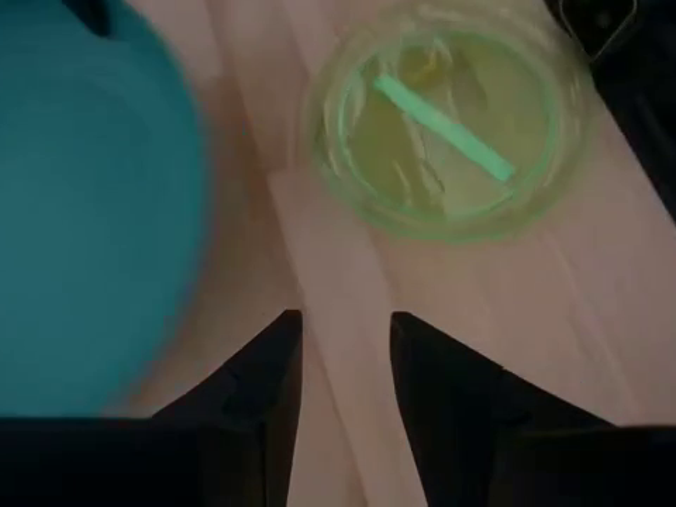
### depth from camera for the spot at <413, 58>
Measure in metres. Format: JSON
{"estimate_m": 0.290}

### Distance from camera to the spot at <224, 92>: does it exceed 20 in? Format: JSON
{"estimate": false}

